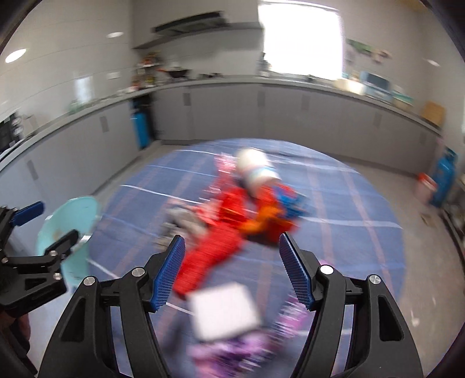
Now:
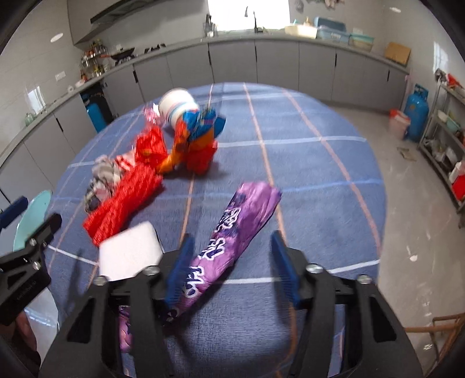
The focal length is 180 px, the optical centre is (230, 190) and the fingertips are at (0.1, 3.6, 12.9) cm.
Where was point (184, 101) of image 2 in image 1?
[262, 165]
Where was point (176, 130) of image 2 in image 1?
[259, 196]
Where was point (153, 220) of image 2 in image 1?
[236, 278]
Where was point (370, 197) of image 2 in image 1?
[396, 279]
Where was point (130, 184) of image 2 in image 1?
[217, 242]
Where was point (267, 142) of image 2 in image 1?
[324, 220]
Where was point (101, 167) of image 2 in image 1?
[183, 214]
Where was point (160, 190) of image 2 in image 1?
[238, 249]
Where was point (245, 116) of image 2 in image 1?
[305, 187]
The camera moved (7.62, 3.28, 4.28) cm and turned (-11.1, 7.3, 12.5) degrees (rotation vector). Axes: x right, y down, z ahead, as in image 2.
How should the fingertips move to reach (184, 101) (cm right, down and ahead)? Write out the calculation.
Same point in image 1: (262, 165)
Lens distortion: too large to triangulate
Depth by eye ≈ 25.7 cm
Right of the camera ≈ -7.2 cm
Down from the camera ≈ -14.3 cm
Offset = (right, down, depth) - fingertips = (-7.2, -14.3, 25.7) - (0.1, 3.6, 12.9) = (-7.3, -17.9, 12.8) cm
Between the fingers? no
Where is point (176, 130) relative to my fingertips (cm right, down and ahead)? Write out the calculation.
Same point in image 1: (259, 196)
Lens distortion: too large to triangulate
Depth by eye ≈ 21.8 cm
Right of the camera ≈ -7.0 cm
Down from the camera ≈ -7.9 cm
Offset = (right, down, depth) - fingertips = (-7.0, -7.9, 21.8) - (0.1, 3.6, 12.9) = (-7.1, -11.5, 8.9) cm
Between the fingers? no
